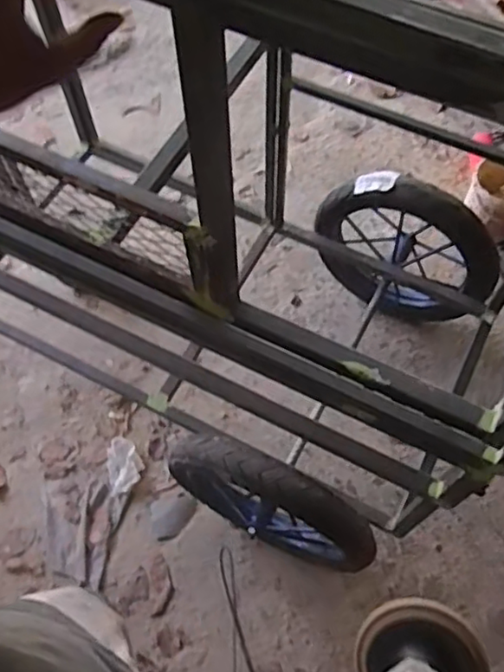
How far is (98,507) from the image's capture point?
159.4cm

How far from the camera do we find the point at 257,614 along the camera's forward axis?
4.776 feet

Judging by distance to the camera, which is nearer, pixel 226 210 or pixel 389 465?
pixel 226 210

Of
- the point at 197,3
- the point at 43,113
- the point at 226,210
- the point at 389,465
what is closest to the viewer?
the point at 197,3

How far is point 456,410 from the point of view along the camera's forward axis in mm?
748

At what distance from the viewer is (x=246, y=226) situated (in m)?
1.98

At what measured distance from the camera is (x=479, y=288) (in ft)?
5.04

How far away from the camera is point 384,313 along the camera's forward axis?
6.059 feet

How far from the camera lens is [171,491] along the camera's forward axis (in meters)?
1.61

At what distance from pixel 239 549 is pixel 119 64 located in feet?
6.09

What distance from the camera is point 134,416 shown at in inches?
67.01

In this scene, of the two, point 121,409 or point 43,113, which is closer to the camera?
point 121,409

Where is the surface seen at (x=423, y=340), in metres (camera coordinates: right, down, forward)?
(0.506, 0.015, 1.853)

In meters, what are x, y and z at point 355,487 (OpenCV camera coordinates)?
(0.268, 0.392, 1.615)

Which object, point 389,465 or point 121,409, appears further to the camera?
point 121,409

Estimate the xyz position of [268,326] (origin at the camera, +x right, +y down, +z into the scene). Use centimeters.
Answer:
(2.0, -1.2, 80.0)

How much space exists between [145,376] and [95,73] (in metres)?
1.30

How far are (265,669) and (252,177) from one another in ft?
4.83

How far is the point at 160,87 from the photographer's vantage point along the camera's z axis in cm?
233.7

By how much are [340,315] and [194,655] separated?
1013 mm

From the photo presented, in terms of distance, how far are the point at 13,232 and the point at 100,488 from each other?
96.0 cm

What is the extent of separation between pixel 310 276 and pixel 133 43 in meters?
1.29

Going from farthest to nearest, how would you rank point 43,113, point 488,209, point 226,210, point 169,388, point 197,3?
1. point 43,113
2. point 488,209
3. point 169,388
4. point 226,210
5. point 197,3
